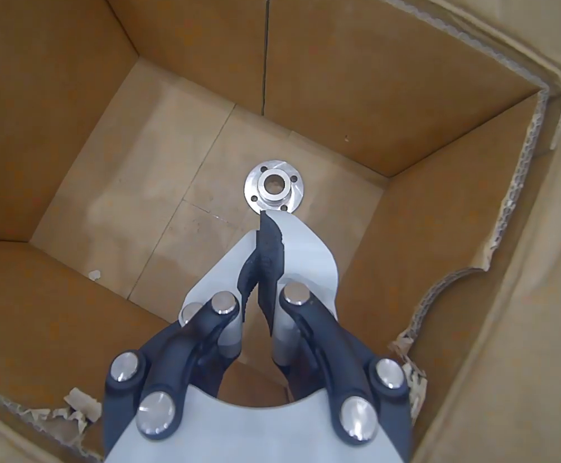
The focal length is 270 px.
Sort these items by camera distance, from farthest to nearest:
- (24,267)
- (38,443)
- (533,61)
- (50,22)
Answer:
(24,267) > (50,22) > (533,61) > (38,443)

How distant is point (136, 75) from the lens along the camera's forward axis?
0.846ft

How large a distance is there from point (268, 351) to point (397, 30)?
0.253 metres

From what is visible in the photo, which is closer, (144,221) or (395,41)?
(395,41)

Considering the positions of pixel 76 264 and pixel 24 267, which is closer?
pixel 24 267

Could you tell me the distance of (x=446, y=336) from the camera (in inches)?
4.92

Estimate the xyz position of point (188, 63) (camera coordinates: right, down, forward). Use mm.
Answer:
(-84, -152, 233)

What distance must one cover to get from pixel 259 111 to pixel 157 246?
0.165 metres

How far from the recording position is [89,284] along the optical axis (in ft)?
0.749

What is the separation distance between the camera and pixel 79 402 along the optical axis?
0.107 m

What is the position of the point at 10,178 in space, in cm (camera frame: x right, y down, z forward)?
(-20.6, -4.1, 18.1)

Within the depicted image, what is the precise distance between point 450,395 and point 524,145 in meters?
0.112

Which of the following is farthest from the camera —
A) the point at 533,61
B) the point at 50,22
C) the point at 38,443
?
the point at 50,22

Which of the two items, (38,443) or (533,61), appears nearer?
(38,443)

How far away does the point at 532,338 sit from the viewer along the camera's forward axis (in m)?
0.101

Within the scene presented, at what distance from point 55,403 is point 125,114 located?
0.251 metres

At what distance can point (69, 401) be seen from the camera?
0.350 feet

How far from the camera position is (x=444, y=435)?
10.3 centimetres

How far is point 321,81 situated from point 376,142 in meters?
0.070

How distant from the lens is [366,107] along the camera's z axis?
189mm

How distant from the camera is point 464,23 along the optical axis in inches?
4.49

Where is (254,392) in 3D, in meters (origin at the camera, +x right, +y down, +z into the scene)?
(-0.023, 0.133, 0.215)

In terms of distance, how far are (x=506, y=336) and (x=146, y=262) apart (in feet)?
0.855
